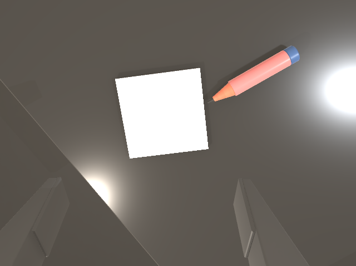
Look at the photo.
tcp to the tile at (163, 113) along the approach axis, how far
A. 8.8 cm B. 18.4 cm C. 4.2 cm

B.

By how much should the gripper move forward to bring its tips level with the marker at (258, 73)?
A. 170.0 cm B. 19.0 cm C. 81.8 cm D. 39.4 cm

B.

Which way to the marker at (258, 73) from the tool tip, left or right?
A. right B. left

A.

